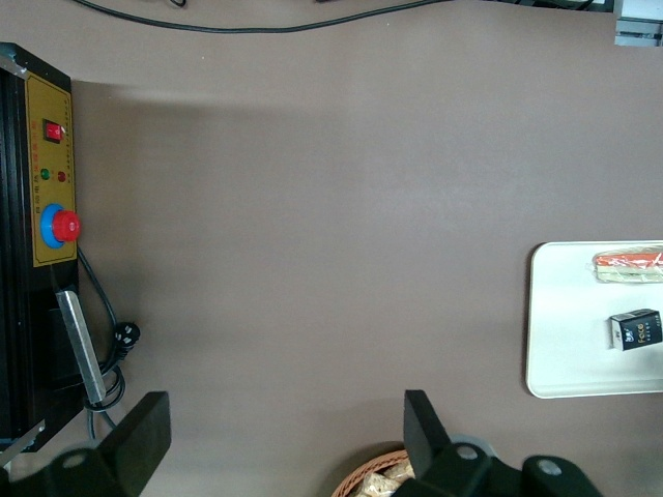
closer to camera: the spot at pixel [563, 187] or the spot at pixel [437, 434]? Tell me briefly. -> The spot at pixel [437, 434], I think.
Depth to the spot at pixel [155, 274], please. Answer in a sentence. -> I'd estimate 22.7 inches.
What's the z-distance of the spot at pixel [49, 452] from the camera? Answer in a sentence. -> I'd estimate 23.4 inches.
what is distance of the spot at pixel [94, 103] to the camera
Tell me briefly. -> Estimated at 21.2 inches.
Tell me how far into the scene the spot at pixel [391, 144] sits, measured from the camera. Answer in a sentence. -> It's roughly 23.2 inches from the lens.
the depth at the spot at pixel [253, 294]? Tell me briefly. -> Roughly 23.4 inches.
